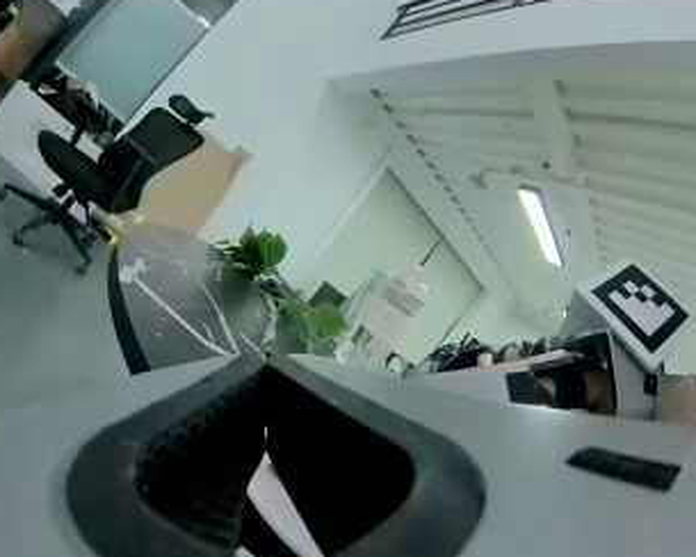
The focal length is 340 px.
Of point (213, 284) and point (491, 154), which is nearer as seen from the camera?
point (213, 284)

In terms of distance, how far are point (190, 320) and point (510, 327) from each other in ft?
23.138

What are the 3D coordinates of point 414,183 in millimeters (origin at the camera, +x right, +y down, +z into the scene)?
(865, -1163, 4327)

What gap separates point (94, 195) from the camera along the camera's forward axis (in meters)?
1.388

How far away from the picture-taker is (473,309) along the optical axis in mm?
6537

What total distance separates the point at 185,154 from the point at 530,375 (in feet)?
6.548

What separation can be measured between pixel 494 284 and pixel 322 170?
4.149 metres

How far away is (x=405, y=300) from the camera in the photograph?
59.9cm

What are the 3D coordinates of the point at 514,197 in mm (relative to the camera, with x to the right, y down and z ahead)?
(1834, -799, 3670)

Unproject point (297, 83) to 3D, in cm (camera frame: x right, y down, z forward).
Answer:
(-43.0, -188.9, 298.2)

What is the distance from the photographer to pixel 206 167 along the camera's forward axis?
109.26 inches

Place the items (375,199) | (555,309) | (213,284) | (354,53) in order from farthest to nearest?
(555,309), (375,199), (354,53), (213,284)

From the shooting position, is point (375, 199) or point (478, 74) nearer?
point (478, 74)

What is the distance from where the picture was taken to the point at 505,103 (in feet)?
8.094

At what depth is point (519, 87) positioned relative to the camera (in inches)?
87.39

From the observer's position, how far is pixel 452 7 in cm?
264.0

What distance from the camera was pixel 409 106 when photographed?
3301 mm

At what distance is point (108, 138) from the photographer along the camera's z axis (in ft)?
8.070

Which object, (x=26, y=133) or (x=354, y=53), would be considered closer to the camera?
(x=26, y=133)

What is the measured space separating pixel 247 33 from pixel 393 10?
1.809 m

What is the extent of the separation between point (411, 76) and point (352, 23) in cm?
133.6

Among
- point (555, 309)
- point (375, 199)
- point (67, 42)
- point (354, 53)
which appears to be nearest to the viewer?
point (67, 42)

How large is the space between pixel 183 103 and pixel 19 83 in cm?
126.5
